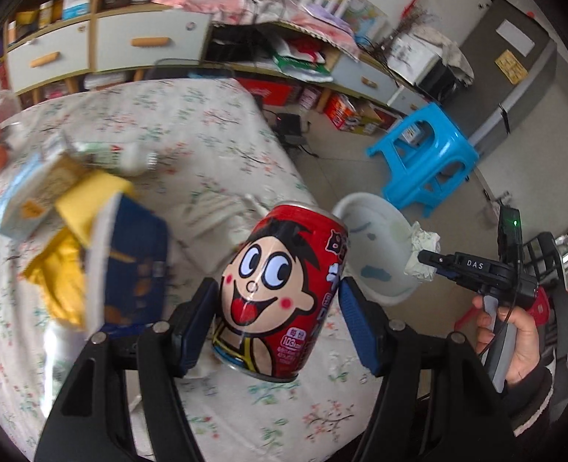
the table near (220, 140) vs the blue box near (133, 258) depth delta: 14 cm
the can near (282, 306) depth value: 9 cm
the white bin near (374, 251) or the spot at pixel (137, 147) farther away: The white bin near (374, 251)
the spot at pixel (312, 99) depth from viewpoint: 100 cm
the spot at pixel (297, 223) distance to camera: 10 cm
